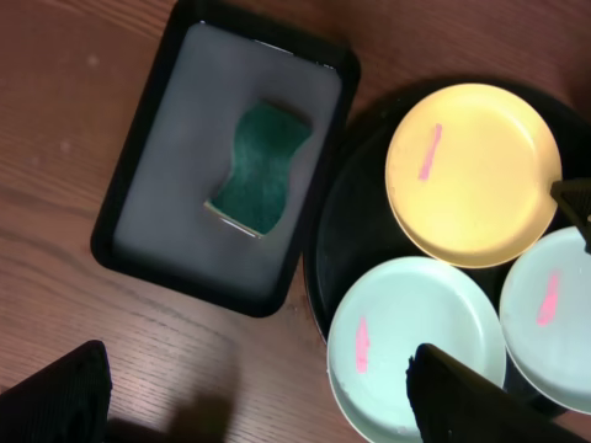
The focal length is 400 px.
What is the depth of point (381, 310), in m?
0.402
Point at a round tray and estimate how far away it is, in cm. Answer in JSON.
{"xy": [357, 239], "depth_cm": 41.3}
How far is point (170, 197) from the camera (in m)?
0.403
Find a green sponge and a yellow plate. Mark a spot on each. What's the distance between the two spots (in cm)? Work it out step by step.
Green sponge: pixel (272, 133), depth ≈ 38.1 cm
Yellow plate: pixel (472, 159), depth ≈ 41.7 cm
Gap across the image ≈ 21.1 cm
Depth gap = 41.7 − 38.1 = 3.6 cm
Straight-line distance = √(gap across the image² + depth gap²) = √(21.1² + 3.6²) = 21.4 cm
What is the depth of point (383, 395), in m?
0.398
